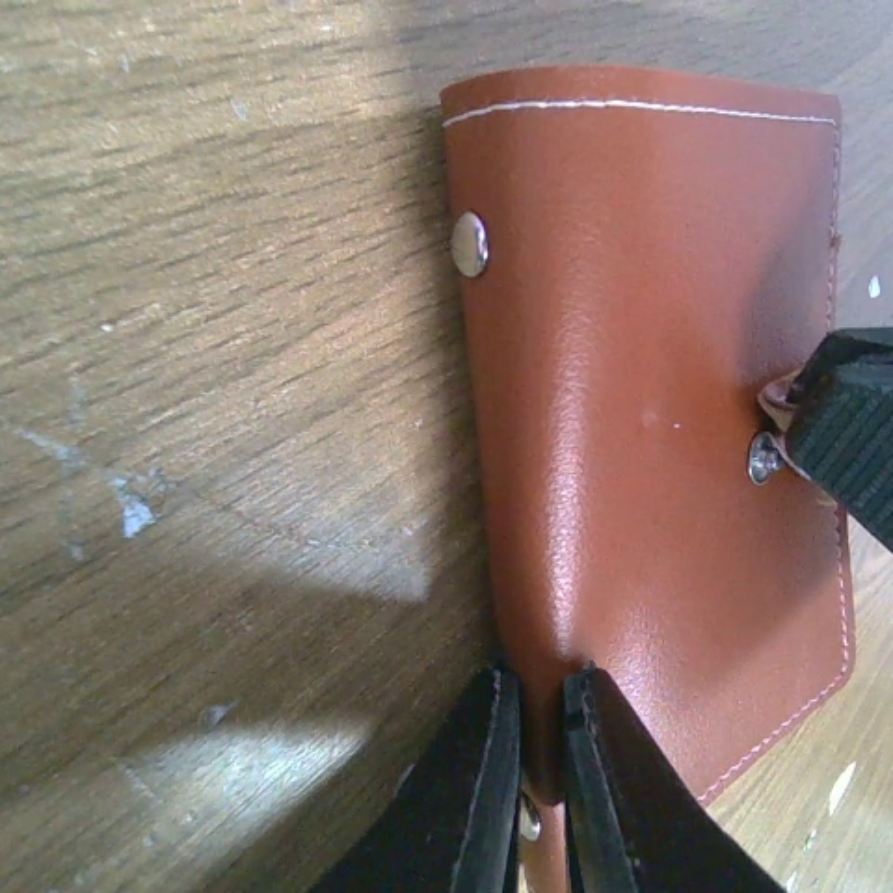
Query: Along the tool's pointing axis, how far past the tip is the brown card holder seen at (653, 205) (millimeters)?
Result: 15 millimeters.
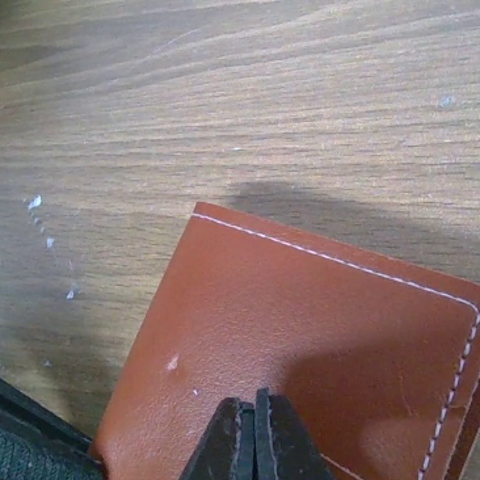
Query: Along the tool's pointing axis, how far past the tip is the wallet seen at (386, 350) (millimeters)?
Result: 5 millimeters.
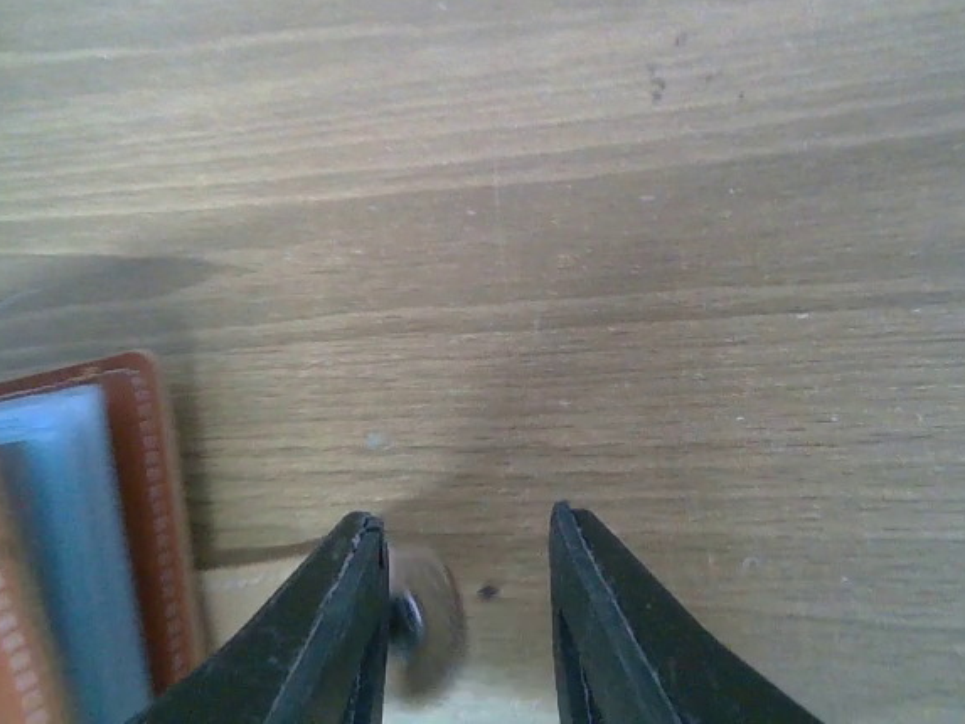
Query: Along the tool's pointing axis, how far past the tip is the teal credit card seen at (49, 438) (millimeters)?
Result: 8 millimeters.
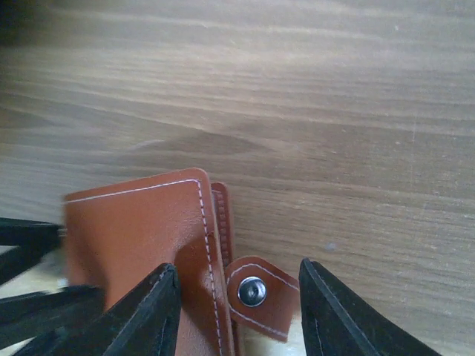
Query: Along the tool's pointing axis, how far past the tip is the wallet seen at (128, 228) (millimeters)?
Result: 15 millimeters.
